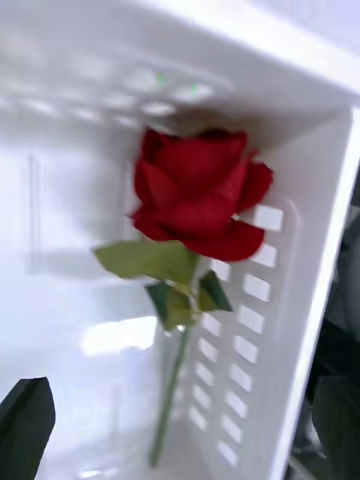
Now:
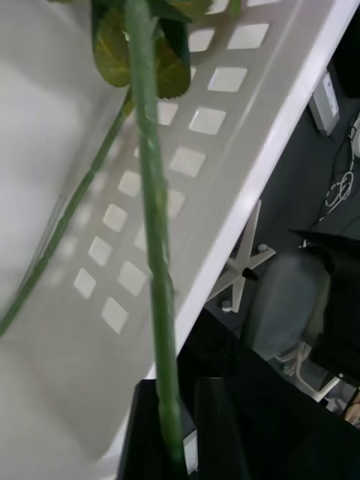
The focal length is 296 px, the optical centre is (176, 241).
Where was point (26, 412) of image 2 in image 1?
out of view
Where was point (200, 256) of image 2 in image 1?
[277, 428]
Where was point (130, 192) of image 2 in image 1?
[209, 356]
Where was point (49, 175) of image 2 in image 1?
[152, 364]
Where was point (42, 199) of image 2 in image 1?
[152, 379]
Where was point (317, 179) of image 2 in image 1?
out of view
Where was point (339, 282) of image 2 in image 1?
out of view
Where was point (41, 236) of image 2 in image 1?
[159, 397]
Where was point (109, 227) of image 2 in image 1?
[202, 380]
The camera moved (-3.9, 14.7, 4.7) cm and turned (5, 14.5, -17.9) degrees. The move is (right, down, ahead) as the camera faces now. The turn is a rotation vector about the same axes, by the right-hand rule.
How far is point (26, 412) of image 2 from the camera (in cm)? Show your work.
In image 1: out of view, so can't triangulate
Estimated depth ≈ 16.2 cm
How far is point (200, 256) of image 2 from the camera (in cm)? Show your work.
In image 1: (277, 428)
Lens distortion: small
With the camera's turn undone = (277, 428) rotated by (-5, -14.5, 17.9) degrees = (136, 472)
Parallax in y = 472 - 256 = 216 px
Pixels from centre = 472 - 241 = 231 px
Depth = (focal length × move down - pixels from centre × move ahead) / parallax = (296 × 14.7 - 231 × 4.7) / 216 = (4351.2 - 1085.7) / 216 = 3265.5 / 216 = 15.1 cm
